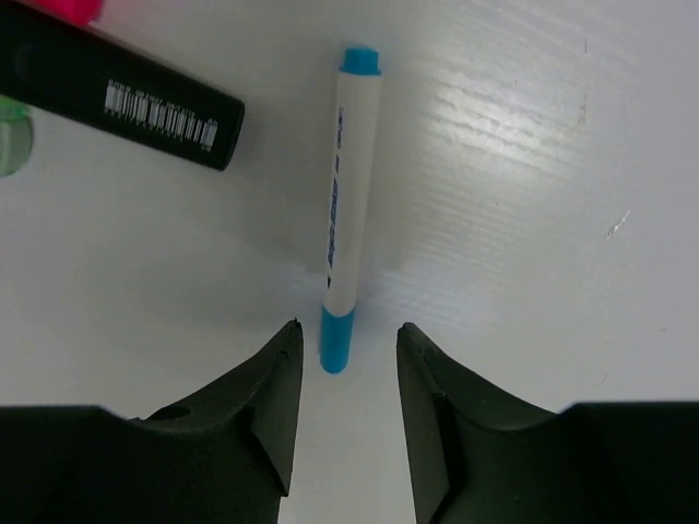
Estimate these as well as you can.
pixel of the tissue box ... tissue box not visible
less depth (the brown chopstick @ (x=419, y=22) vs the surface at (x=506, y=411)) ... no brown chopstick in view
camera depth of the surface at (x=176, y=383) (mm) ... 196
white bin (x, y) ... no white bin visible
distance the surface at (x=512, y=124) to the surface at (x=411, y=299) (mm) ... 74
